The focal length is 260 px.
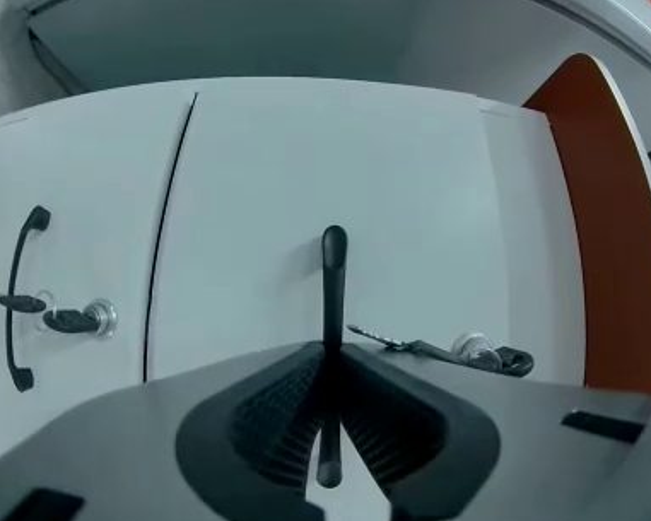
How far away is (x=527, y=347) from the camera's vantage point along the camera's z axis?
0.124 meters

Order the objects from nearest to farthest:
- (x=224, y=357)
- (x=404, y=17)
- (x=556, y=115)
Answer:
(x=224, y=357) → (x=556, y=115) → (x=404, y=17)

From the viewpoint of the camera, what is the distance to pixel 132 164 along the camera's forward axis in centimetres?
12.5

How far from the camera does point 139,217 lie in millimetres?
121

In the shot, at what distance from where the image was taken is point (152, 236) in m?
0.120

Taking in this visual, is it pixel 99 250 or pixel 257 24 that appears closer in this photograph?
pixel 99 250

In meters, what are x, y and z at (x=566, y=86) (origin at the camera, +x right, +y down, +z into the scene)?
(0.182, -0.122, 0.118)

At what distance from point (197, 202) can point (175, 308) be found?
0.054m

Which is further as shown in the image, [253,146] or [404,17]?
[404,17]

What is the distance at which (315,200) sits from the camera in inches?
5.00

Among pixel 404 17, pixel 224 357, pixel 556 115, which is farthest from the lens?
pixel 404 17

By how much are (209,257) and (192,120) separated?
0.084 metres

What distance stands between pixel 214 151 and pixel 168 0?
32.9 centimetres

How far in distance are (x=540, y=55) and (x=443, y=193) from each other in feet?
1.338

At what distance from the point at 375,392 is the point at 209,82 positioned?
190mm

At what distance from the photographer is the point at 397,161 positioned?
13.2 centimetres

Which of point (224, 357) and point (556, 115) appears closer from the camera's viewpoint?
point (224, 357)

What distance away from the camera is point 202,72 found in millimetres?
355

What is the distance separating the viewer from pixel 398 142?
13.4 cm

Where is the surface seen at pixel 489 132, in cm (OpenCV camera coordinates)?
(11.0, -8.2, 13.8)

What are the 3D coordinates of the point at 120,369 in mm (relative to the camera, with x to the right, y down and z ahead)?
(-104, 59, 111)

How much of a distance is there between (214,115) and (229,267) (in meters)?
0.090

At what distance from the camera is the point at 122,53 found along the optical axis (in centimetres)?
28.7
